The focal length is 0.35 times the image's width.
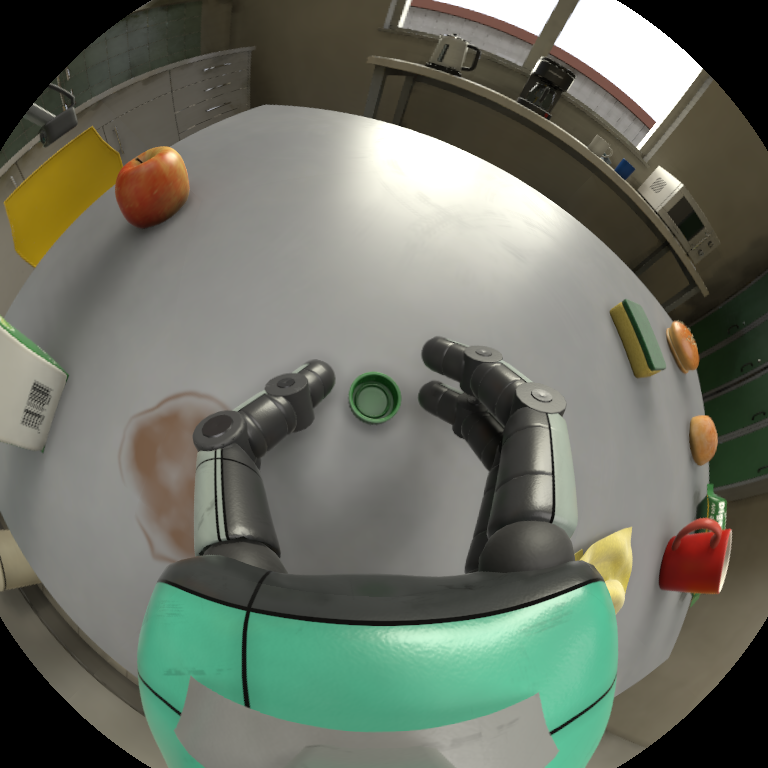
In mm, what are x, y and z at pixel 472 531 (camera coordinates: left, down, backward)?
(-51, 84, -134)

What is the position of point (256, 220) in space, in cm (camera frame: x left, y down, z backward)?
(10.5, -13.5, -17.8)

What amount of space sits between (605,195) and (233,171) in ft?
6.918

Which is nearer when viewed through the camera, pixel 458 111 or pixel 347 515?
pixel 347 515

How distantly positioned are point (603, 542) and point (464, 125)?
2.045m

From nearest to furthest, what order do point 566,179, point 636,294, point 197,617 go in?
point 197,617 < point 636,294 < point 566,179

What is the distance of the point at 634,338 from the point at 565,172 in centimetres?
180.0

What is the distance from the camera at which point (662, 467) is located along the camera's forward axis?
196 millimetres

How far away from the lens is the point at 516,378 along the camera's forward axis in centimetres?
8.3

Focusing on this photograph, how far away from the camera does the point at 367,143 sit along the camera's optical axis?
0.885 feet

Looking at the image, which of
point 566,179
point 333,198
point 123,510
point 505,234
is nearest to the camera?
point 123,510

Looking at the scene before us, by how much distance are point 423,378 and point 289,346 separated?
3.17 inches

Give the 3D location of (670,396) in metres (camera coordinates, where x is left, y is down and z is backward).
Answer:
(-0.445, 0.019, -0.250)

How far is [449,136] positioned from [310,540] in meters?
2.082

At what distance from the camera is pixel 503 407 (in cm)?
8.1

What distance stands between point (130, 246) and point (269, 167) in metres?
0.167

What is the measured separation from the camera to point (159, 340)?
129 mm

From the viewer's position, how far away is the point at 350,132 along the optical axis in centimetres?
28.0

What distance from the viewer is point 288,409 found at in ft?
0.316

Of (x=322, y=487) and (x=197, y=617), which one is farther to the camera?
(x=322, y=487)

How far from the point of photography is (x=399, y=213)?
213mm

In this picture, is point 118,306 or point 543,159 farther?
point 543,159

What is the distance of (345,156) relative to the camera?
242 millimetres
